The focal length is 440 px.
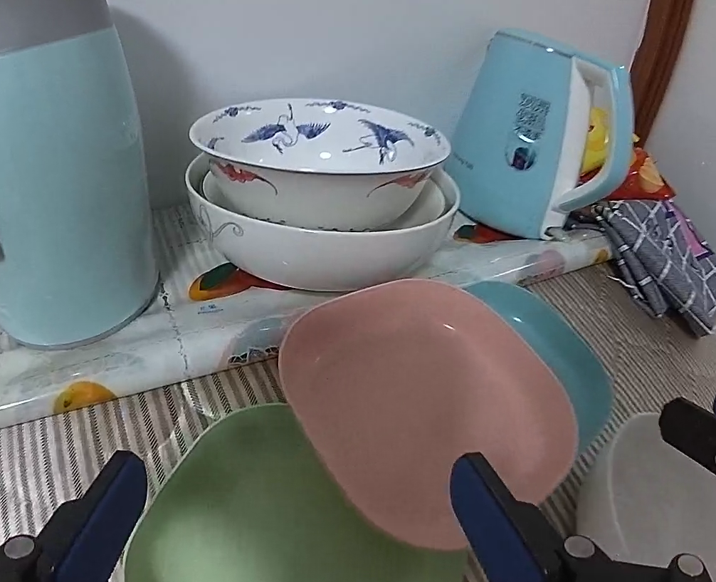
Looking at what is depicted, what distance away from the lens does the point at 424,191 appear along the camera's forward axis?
33.1 cm

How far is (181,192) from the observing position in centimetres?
36.3

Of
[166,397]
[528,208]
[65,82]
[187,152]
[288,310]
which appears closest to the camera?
[65,82]

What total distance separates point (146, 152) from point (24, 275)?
16.9 centimetres

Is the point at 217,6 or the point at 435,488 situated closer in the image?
the point at 435,488

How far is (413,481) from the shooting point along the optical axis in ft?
0.61

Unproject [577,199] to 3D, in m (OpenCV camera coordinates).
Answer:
(0.211, -0.090, 0.376)

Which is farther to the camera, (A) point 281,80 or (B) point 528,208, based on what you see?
(B) point 528,208

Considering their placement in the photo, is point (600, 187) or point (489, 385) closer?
point (489, 385)

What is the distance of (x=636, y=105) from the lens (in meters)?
0.64

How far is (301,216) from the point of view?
25.2 centimetres

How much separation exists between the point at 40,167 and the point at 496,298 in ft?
1.03

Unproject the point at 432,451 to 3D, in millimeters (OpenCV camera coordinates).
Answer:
(38, 76, 201)

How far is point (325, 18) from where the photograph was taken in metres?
0.33

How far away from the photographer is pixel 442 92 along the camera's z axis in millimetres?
445

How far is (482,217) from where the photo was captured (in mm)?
436

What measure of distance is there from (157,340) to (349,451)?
12.9cm

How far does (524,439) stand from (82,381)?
0.24m

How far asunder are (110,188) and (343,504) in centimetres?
20.9

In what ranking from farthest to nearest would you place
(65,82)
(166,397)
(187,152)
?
(187,152)
(166,397)
(65,82)

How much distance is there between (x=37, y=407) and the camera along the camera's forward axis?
188 mm

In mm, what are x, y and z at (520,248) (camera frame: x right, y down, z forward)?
(150, -41, 383)

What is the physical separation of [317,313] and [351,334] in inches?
0.95
